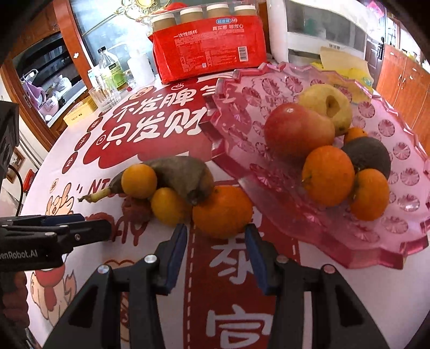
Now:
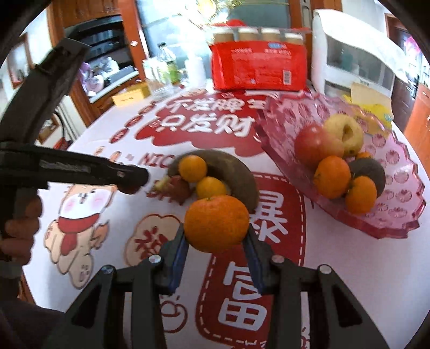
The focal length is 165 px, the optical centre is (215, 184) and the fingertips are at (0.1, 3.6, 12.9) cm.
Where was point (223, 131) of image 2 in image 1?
[173, 132]
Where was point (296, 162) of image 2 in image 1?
[271, 159]
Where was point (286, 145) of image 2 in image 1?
[254, 137]
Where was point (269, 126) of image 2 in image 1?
[225, 116]
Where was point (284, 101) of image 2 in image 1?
[242, 80]
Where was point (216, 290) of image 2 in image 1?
[200, 342]
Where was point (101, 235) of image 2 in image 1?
[71, 288]
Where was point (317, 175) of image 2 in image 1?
[308, 178]
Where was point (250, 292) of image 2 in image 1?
[240, 339]
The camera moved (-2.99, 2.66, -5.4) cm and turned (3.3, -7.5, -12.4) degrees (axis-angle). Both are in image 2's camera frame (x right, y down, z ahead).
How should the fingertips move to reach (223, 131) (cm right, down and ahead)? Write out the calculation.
Match in image 1: (173, 132)
Lens distortion: too large to triangulate
Estimated depth ≈ 29.3 cm
Right of the camera ≈ 1.5 cm
Down from the camera ≈ -9.9 cm
Offset = (right, down, depth) − fingertips = (1.5, -9.9, 29.3) − (0.1, 3.6, 12.9) = (1.4, -13.5, 16.4) cm
Between the fingers? no
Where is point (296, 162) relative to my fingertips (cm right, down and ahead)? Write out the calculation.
Match in image 1: (271, 159)
Lens distortion: too large to triangulate
Estimated depth ≈ 19.0 cm
Right of the camera ≈ 10.3 cm
Down from the camera ≈ -2.9 cm
Offset = (right, down, depth) − fingertips = (10.3, -2.9, 19.0) − (0.1, 3.6, 12.9) = (10.2, -6.5, 6.1) cm
Between the fingers? no
